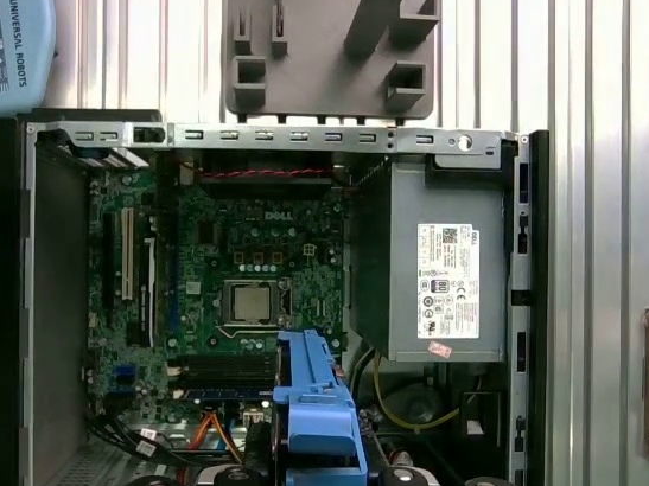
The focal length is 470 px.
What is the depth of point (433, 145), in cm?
30.3
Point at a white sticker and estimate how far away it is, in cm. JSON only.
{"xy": [447, 247], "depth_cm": 31.6}
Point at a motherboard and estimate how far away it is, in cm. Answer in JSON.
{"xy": [192, 302], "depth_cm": 44.9}
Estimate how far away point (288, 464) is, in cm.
12.7
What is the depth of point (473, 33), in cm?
47.6
